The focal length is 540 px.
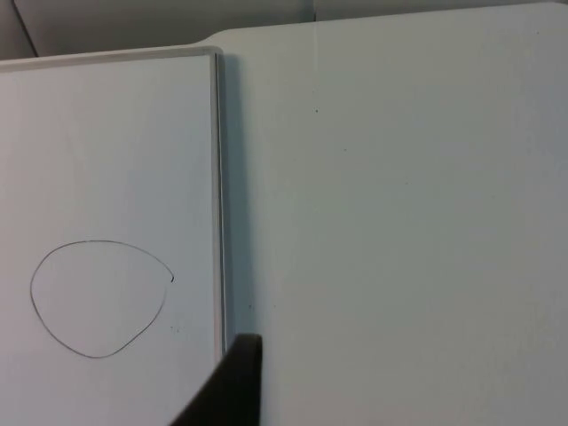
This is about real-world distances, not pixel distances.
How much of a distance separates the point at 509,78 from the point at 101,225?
46.9cm

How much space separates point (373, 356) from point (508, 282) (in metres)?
0.131

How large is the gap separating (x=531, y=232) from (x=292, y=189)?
216 millimetres

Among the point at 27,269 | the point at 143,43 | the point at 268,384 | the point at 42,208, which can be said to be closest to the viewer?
the point at 268,384

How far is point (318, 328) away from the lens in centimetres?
42.6

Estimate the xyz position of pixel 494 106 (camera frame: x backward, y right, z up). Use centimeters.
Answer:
(-58.6, 22.7, 13.2)

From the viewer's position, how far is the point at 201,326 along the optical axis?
1.404 feet

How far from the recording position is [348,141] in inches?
22.23

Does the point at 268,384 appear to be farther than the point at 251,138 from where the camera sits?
No

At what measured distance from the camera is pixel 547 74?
616mm

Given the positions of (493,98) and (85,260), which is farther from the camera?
(493,98)

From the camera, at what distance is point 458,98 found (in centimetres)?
59.9

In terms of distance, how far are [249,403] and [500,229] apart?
438mm

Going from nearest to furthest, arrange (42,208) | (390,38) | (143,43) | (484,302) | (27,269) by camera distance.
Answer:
(484,302), (27,269), (42,208), (390,38), (143,43)

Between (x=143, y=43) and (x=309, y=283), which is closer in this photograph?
(x=309, y=283)

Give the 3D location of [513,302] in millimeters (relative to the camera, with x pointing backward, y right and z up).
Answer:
(-431, 182, -58)

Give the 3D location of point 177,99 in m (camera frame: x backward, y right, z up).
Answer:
(-0.619, -0.120, 0.147)

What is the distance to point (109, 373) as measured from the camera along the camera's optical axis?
40.7 centimetres

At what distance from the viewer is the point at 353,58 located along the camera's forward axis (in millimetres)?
662

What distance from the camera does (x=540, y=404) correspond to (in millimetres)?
377

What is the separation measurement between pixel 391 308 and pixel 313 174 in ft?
0.548

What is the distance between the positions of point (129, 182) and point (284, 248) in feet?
0.575

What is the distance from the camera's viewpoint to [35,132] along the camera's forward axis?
23.36 inches
